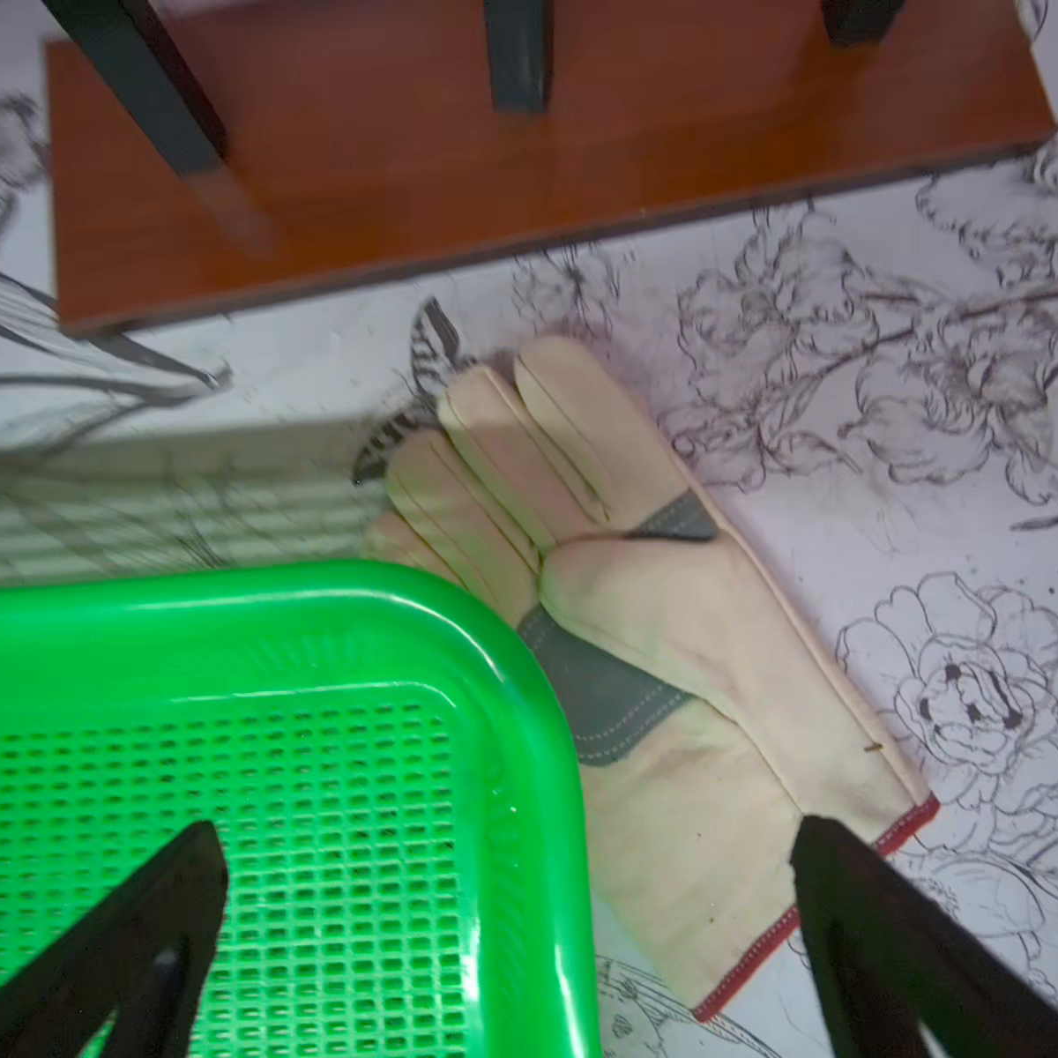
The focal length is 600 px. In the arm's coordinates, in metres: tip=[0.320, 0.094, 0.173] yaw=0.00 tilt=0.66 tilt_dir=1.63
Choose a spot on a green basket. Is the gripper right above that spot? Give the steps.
Green basket: at (560, 779)
Where the gripper would land: (526, 771)
Offset right in the picture ≈ 0.009 m
Offset up in the picture ≈ -0.002 m
Picture right, in the arm's axes = (cos(yaw), sin(yaw)) = (cos(0.00), sin(0.00)) = (1.000, 0.000)
Picture up, in the arm's axes = (-sin(yaw), cos(yaw)) = (0.000, 1.000)
Move = offset right × picture right + offset up × picture up = 0.009 × (1.000, 0.000) + (-0.002) × (0.000, 1.000) = (0.009, -0.002) m
Target = tip + move = (0.320, 0.094) + (0.009, -0.002) = (0.329, 0.092) m
Distance to move = √(0.009² + (-0.002)²) = 0.009 m
Lined up (within 0.02 m)? 0.009 < 0.02, so yes
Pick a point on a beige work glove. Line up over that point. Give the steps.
Beige work glove: at (669, 641)
Where the gripper would land: (526, 771)
Offset right in the picture ≈ 0.056 m
Offset up in the picture ≈ 0.033 m
Picture right, in the arm's axes = (cos(yaw), sin(yaw)) = (cos(0.00), sin(0.00)) = (1.000, 0.000)
Picture up, in the arm's axes = (-sin(yaw), cos(yaw)) = (0.000, 1.000)
Move = offset right × picture right + offset up × picture up = 0.056 × (1.000, 0.000) + 0.033 × (0.000, 1.000) = (0.056, 0.033) m
Target = tip + move = (0.320, 0.094) + (0.056, 0.033) = (0.376, 0.127) m
Distance to move = √(0.056² + 0.033²) = 0.065 m
Lined up to begin with (within 0.02 m)? 0.065 ≥ 0.02, so no
